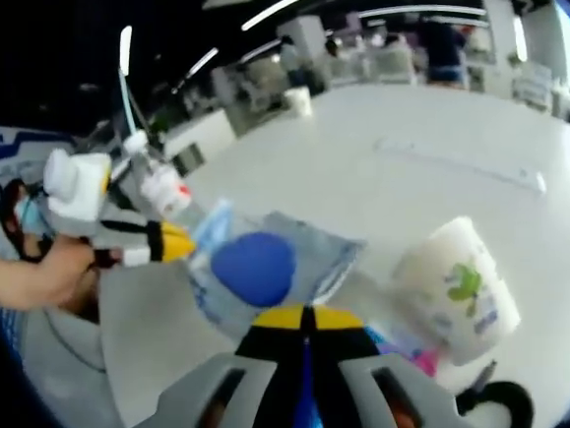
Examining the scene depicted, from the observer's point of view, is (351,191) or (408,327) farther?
(351,191)

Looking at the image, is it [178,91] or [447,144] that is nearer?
[447,144]

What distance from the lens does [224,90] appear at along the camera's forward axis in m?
3.892

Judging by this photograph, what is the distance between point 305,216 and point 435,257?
0.170m

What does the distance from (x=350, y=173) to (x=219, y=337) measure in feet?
0.870

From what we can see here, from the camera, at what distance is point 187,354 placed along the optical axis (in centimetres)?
16.0

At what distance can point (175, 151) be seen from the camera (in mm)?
1619

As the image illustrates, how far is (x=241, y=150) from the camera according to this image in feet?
1.758

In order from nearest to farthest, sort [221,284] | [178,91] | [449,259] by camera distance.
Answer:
[449,259] → [221,284] → [178,91]

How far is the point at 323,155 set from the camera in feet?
1.153

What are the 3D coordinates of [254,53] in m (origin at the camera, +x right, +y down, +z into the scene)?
(-0.758, -3.457, 3.513)

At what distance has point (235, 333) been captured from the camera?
16.1 cm

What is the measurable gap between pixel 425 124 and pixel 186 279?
1.650 feet

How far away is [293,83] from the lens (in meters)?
2.966

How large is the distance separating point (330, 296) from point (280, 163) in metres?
0.283

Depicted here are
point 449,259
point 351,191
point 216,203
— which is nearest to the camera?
point 449,259

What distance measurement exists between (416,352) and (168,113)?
16.258 feet

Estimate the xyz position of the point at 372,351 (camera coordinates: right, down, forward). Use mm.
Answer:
(30, 51, 59)

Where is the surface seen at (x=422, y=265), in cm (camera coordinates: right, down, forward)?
(7.8, 3.0, 9.8)

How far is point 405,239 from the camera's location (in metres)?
0.176

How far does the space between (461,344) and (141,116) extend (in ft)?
2.778

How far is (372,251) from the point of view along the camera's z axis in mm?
182
